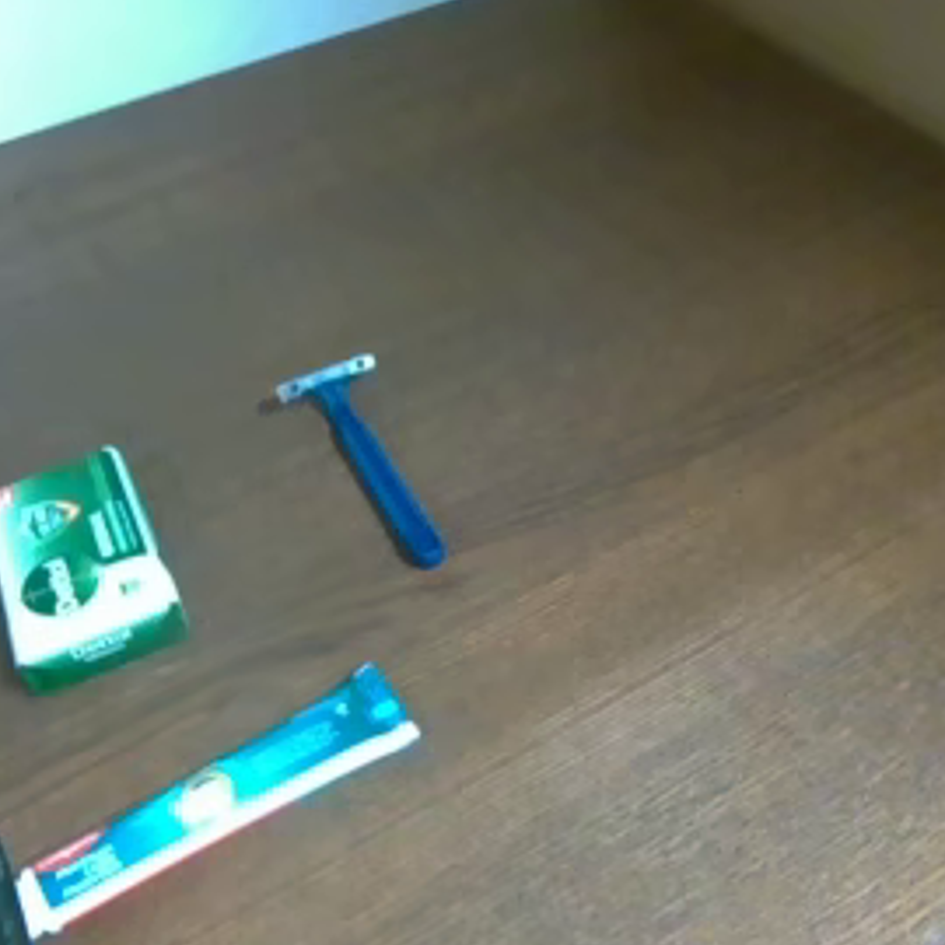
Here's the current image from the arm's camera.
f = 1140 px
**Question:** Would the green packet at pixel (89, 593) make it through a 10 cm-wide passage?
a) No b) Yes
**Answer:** b

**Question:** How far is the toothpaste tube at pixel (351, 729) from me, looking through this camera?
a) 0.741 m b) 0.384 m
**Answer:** b

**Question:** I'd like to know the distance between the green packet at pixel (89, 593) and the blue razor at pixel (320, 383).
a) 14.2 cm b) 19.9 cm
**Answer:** a

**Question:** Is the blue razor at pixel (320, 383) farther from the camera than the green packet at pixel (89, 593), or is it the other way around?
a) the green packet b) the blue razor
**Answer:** b

